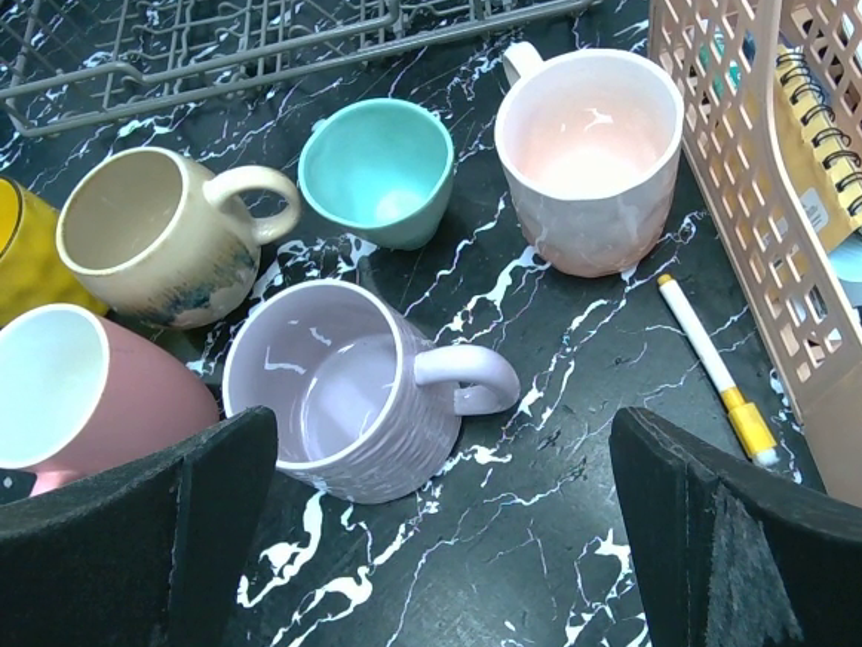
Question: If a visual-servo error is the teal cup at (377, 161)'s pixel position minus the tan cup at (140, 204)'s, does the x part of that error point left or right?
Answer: right

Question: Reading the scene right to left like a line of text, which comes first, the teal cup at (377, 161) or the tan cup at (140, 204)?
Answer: the teal cup

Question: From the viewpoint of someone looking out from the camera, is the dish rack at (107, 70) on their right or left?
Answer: left

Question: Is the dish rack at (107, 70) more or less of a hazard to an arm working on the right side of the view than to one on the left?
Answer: less

